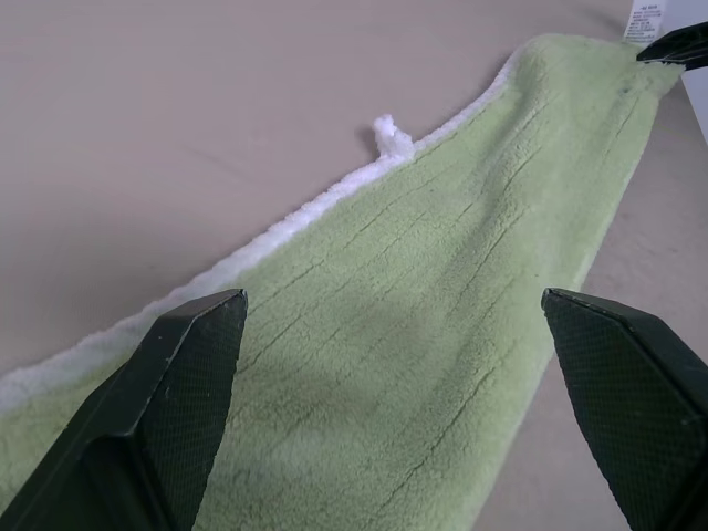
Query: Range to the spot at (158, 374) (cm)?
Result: 6.3 cm
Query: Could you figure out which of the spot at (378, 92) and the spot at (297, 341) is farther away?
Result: the spot at (378, 92)
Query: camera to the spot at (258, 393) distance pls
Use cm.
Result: 12.5 cm
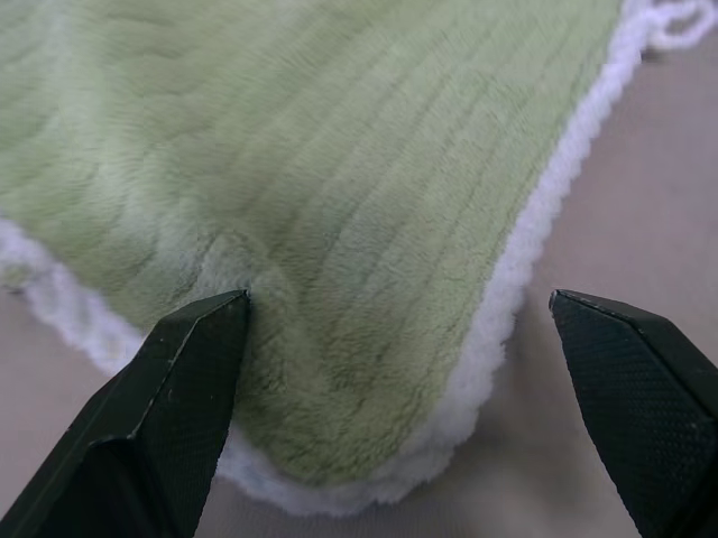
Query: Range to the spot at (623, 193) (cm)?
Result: 15.2 cm
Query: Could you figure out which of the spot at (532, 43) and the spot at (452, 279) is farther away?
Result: the spot at (532, 43)
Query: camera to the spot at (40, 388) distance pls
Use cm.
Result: 10.4 cm
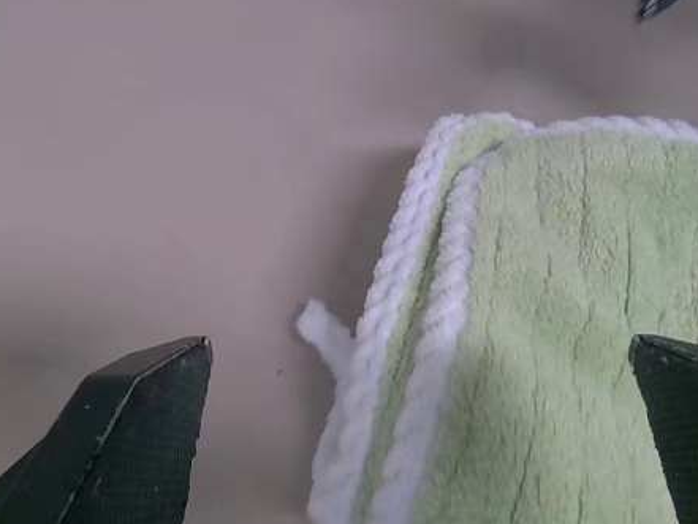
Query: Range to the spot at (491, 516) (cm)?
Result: 12.6 cm
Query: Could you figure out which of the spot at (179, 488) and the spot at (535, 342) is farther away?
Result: the spot at (535, 342)
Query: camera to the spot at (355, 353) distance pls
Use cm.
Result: 14.4 cm
